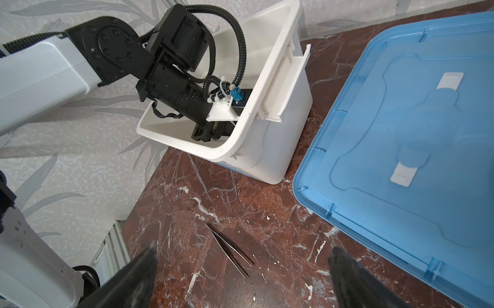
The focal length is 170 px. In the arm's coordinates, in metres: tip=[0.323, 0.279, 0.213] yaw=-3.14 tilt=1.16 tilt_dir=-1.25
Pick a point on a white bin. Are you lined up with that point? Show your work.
White bin: at (256, 152)
Going straight down, the gripper lands at: (325, 269)
Error right in the picture ~ -0.029 m
Error up in the picture ~ 0.121 m
Picture right, in the arm's axes = (cos(yaw), sin(yaw)) = (cos(-3.14), sin(-3.14)) = (-1.000, -0.002)
Picture up, in the arm's axes = (-sin(yaw), cos(yaw)) = (0.002, -1.000)
Move = error right * picture right + error up * picture up = -0.029 * (-1.000, -0.002) + 0.121 * (0.002, -1.000) = (0.029, -0.121) m
Target = tip + move = (0.323, 0.279) + (0.029, -0.121) = (0.352, 0.158) m
Distance to move = sqrt(0.029**2 + (-0.121)**2) = 0.124 m
Lined up (within 0.02 m)? 0.124 >= 0.02, so no
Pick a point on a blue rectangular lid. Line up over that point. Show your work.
Blue rectangular lid: at (395, 174)
Going straight down, the gripper lands at: (325, 269)
Error right in the picture ~ 0.114 m
Error up in the picture ~ 0.096 m
Picture right, in the arm's axes = (cos(yaw), sin(yaw)) = (cos(-3.14), sin(-3.14)) = (-1.000, -0.002)
Picture up, in the arm's axes = (-sin(yaw), cos(yaw)) = (0.002, -1.000)
Move = error right * picture right + error up * picture up = 0.114 * (-1.000, -0.002) + 0.096 * (0.002, -1.000) = (-0.114, -0.096) m
Target = tip + move = (0.323, 0.279) + (-0.114, -0.096) = (0.209, 0.183) m
Distance to move = sqrt((-0.114)**2 + (-0.096)**2) = 0.149 m
Lined up before moving (within 0.02 m)? 0.149 >= 0.02, so no
